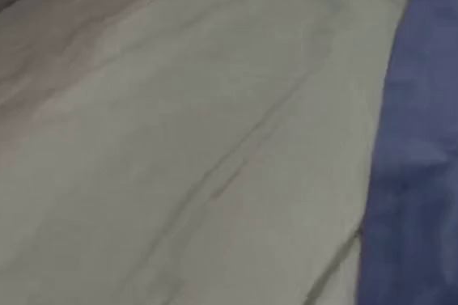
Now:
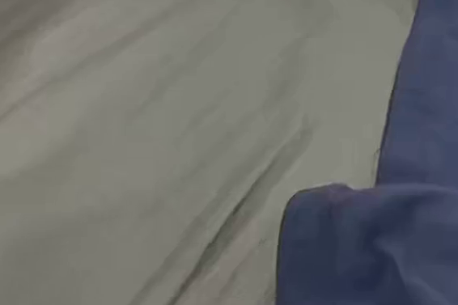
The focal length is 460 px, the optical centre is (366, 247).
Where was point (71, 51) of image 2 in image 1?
[148, 28]
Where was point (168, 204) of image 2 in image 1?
[243, 108]
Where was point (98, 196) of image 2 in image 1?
[189, 106]
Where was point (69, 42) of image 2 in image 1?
[145, 22]
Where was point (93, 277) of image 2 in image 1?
[191, 148]
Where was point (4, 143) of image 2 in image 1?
[104, 82]
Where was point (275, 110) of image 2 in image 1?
[312, 58]
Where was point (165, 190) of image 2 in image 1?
[240, 101]
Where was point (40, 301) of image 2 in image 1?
[149, 164]
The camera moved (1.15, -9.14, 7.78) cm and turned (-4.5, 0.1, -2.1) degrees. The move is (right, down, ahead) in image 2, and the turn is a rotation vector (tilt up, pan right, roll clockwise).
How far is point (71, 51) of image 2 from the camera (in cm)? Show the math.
Same point in image 1: (148, 28)
Lens distortion: too large to triangulate
Depth ≈ 23.6 cm
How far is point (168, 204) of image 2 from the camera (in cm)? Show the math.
Same point in image 1: (243, 108)
Lens distortion: too large to triangulate
Depth ≈ 18.4 cm
